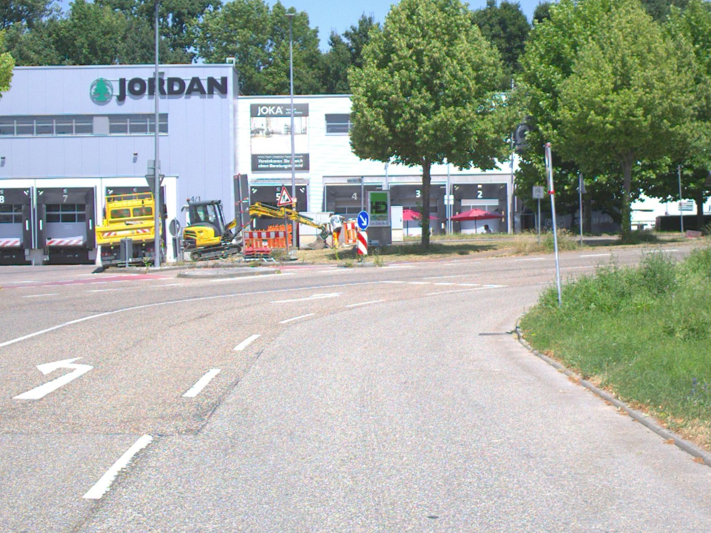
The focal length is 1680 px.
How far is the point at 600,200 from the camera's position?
7604cm

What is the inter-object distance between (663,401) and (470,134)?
4840cm

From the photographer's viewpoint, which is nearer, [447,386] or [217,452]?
[217,452]

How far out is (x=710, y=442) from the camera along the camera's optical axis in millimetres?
11731

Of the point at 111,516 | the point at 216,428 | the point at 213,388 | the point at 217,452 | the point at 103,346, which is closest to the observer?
the point at 111,516

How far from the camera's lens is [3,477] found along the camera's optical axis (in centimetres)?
1035

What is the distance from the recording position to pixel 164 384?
16484mm

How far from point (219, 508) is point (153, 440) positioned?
3007 millimetres

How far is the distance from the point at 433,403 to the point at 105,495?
566 centimetres

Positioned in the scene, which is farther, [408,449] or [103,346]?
[103,346]

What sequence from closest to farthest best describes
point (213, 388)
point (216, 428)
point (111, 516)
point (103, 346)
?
point (111, 516)
point (216, 428)
point (213, 388)
point (103, 346)

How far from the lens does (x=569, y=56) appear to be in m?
74.3

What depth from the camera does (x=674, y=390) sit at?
573 inches

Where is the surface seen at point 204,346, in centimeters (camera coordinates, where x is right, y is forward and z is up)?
(-195, 2165, -102)

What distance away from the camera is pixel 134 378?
1694 centimetres

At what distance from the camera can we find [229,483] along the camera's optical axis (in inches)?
400

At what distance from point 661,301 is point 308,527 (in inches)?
576

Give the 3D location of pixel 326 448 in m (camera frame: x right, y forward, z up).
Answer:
(-0.20, 11.80, -1.26)

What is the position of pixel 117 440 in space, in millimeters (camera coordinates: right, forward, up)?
(-1709, 12105, -1247)

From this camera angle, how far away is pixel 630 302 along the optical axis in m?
22.9

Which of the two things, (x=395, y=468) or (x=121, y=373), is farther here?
(x=121, y=373)

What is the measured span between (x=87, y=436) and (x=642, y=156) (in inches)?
2121

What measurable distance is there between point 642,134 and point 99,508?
54.8m
